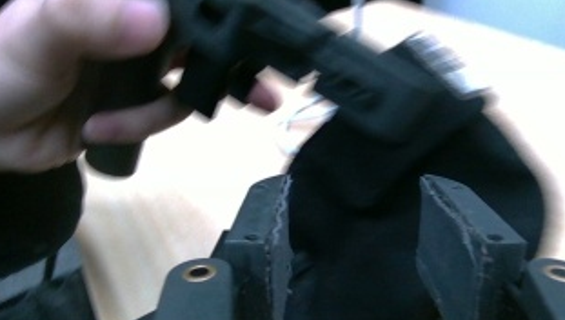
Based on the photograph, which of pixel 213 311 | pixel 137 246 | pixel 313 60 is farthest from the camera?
pixel 137 246

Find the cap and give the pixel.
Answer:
[364, 190]

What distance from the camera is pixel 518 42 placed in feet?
1.74

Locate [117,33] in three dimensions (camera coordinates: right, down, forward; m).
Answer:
(-0.054, -0.041, 0.138)

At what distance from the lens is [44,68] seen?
158 mm

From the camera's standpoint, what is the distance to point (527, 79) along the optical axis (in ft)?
1.47

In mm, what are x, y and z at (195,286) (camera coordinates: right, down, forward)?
(-14, 21, 67)

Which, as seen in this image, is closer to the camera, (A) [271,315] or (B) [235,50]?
(A) [271,315]

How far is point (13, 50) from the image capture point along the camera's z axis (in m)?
0.15

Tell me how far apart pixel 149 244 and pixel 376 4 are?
607 mm

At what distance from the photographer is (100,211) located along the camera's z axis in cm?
34.0

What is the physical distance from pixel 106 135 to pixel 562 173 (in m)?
0.34

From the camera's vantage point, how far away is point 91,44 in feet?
0.47

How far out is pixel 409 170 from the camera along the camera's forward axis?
15.6 cm

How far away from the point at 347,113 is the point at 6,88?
133 millimetres

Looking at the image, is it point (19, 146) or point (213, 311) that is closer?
point (213, 311)

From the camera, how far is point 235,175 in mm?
360

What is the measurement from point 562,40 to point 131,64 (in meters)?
1.59
